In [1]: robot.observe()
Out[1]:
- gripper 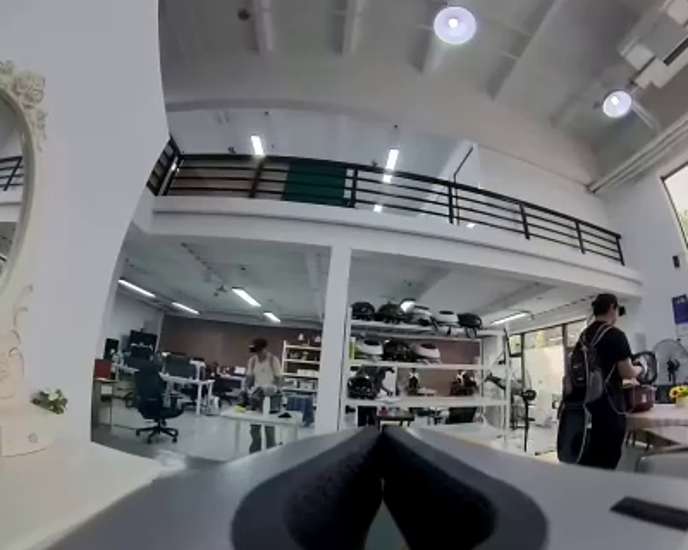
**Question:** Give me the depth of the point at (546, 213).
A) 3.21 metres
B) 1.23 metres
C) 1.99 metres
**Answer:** A

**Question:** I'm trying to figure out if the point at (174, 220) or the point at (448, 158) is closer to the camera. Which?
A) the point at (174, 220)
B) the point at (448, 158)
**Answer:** A

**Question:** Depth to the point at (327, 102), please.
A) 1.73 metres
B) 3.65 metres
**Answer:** B

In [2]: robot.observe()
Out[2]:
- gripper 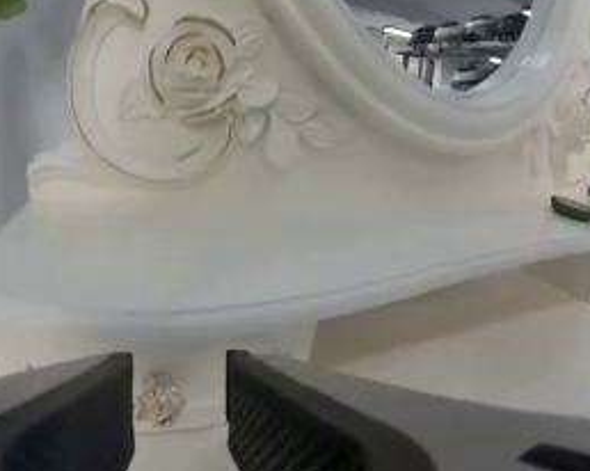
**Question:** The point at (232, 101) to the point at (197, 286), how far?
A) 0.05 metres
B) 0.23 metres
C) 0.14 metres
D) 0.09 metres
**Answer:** C

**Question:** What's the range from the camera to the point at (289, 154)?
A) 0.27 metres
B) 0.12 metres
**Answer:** A

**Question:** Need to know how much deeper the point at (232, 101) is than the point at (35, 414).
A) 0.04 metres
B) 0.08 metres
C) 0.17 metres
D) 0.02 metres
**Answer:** C

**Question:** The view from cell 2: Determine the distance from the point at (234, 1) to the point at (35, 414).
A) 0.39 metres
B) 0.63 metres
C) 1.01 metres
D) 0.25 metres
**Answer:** D

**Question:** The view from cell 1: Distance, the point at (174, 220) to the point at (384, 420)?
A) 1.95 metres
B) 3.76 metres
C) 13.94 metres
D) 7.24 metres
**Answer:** B

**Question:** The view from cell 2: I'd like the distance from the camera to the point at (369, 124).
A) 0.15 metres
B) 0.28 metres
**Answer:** B

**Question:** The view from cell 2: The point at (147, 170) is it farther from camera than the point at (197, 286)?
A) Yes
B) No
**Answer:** A

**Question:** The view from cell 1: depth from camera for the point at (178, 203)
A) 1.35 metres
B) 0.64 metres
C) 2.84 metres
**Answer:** C

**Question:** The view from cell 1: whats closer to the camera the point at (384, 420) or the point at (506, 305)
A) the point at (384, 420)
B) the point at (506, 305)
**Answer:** A

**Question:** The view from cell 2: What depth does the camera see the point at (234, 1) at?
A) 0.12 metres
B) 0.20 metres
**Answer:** B

